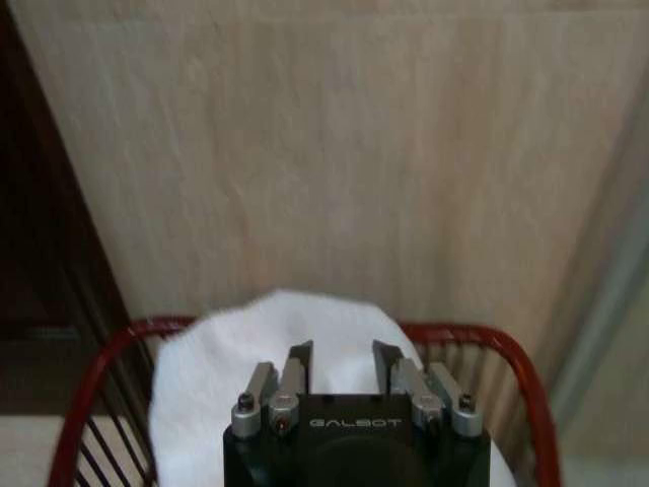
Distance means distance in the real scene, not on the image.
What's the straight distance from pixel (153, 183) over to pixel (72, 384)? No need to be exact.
Roughly 53 cm.
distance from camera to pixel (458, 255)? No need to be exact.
Roughly 37 cm from the viewpoint.
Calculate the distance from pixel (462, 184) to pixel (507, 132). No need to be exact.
I'd say 5 cm.
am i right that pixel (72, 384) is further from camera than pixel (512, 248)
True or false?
true
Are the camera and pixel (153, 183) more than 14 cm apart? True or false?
true
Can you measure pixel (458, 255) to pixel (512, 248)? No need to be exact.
Straight line: 6 cm.
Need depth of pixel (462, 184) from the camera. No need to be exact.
Somewhere near 33 cm.
